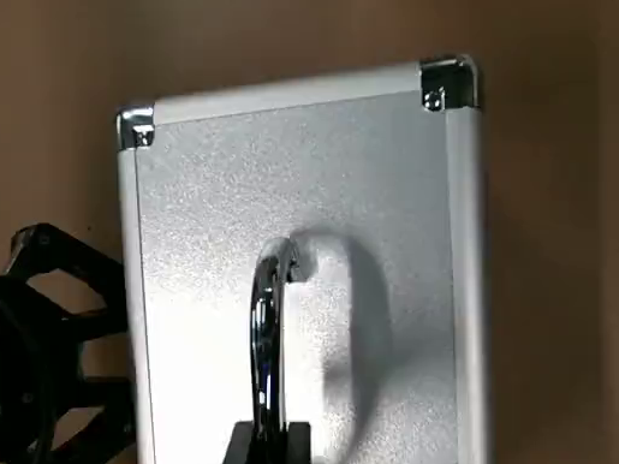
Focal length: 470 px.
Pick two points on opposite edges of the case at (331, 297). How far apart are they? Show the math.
Actual size ≈ 15.0 cm
Edge pixels: (129, 305), (482, 292)
Size in the image = √((482 − 129)² + (305 − 292)²) = 353 px
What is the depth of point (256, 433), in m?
0.141
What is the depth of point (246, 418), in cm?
19.9
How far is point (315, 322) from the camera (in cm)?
18.9
